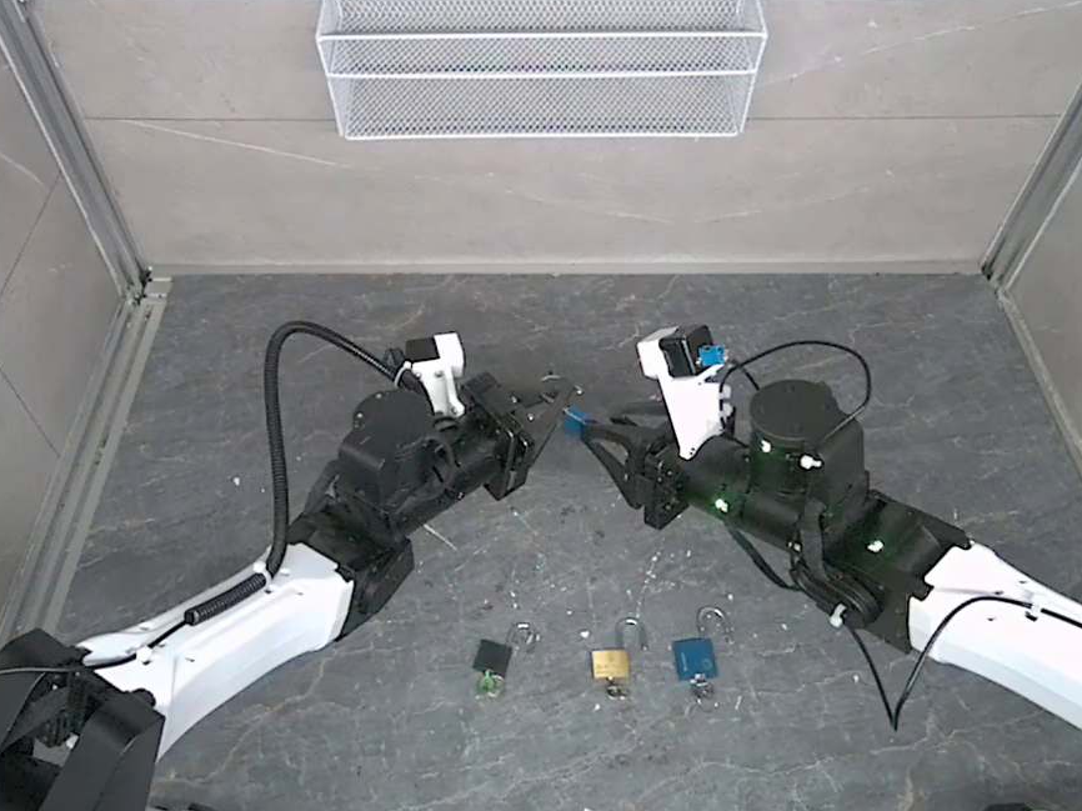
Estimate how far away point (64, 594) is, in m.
0.95
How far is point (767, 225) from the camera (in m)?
1.22
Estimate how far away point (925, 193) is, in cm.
117.9
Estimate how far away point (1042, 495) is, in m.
1.02
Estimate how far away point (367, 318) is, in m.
1.19
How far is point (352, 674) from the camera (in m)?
0.89
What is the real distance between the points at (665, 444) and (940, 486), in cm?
50.6
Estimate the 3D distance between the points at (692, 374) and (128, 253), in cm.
87.8
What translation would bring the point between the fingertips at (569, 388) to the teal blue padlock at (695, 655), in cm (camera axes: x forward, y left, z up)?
9.3, -12.7, -26.4
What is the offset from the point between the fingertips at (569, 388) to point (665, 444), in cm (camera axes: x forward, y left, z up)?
-10.9, -6.7, -3.8
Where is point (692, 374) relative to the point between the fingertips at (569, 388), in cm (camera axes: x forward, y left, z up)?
-14.7, -8.1, 1.6
